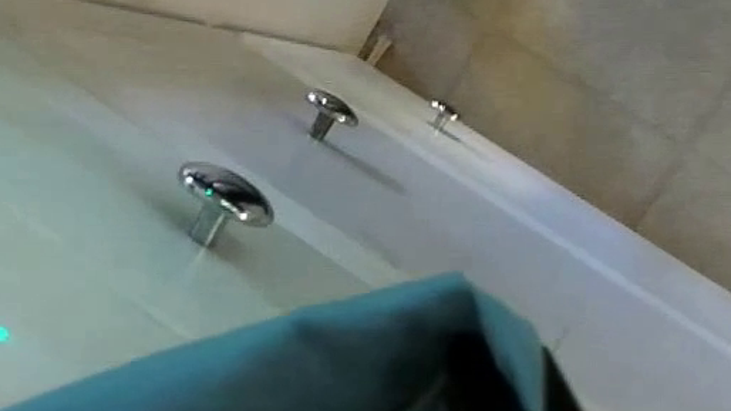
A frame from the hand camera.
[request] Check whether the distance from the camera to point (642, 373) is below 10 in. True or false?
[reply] false
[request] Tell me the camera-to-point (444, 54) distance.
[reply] Its depth is about 48.0 in.
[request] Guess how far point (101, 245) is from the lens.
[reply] It's 10.5 in away.
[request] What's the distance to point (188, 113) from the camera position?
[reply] Somewhere near 18.3 in.
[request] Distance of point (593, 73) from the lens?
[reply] Somewhere near 46.2 in.
